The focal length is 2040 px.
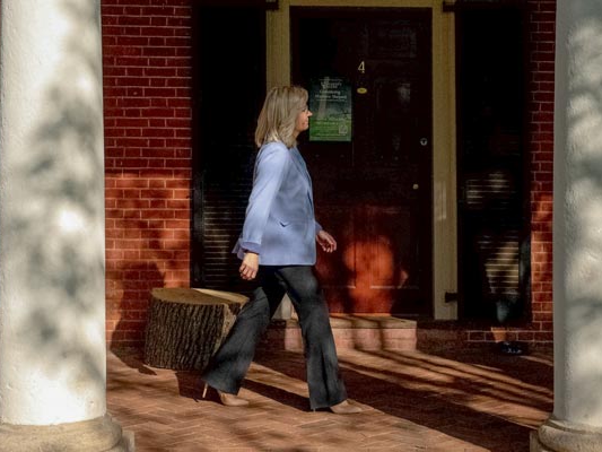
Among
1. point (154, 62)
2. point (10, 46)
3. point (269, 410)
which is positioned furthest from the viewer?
point (154, 62)

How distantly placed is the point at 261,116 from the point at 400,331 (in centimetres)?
441

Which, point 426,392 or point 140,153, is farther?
point 140,153

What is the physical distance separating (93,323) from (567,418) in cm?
219

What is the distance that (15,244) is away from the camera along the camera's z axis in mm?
8855

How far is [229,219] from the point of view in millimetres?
16220

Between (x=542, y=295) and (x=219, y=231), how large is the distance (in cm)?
264

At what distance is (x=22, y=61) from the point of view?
8.84m

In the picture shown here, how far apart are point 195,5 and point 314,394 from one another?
505cm

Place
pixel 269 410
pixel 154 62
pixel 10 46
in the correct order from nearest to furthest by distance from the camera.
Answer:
1. pixel 10 46
2. pixel 269 410
3. pixel 154 62

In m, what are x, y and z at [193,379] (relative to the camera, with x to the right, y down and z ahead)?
(-0.73, 1.04, 13.87)

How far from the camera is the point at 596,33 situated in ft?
29.8

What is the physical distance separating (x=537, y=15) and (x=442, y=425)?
562cm

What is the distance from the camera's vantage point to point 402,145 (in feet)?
55.0

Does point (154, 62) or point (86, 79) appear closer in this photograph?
point (86, 79)

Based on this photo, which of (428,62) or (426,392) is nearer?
(426,392)

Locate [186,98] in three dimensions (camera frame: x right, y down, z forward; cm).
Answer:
(-90, -100, 1605)

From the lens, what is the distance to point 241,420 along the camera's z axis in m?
11.6

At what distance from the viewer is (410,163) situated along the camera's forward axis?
16.8 meters

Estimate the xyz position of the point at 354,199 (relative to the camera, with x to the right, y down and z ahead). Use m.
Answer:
(0.44, -0.22, 16.74)

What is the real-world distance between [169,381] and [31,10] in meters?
5.32

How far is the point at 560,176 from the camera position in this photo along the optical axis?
931cm

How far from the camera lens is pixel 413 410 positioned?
40.0ft
